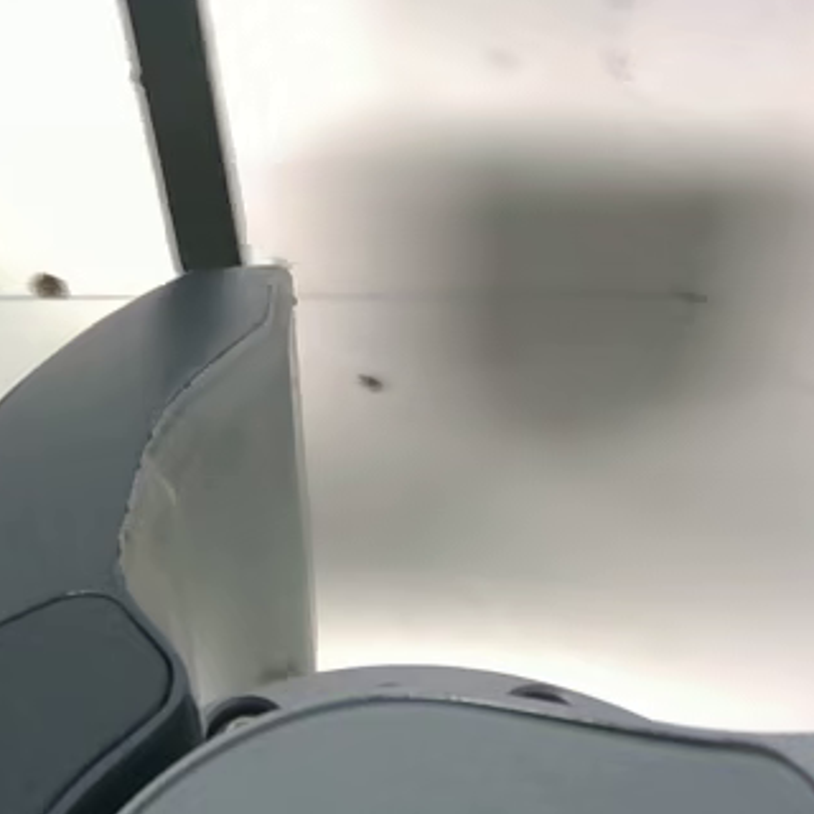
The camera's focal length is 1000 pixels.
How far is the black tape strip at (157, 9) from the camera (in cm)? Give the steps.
True size ≈ 1.8 cm
Endpoints: (124, 16), (199, 2)
Apparent size = sqrt((199 - 124)^2 + (16 - 2)^2) = 76 px
Depth = focal length * true size / apparent size = 1000 * 1.8 / 76 = 23.7 cm
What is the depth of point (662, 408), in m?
0.275
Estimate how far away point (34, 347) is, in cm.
30.0
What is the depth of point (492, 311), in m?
0.266
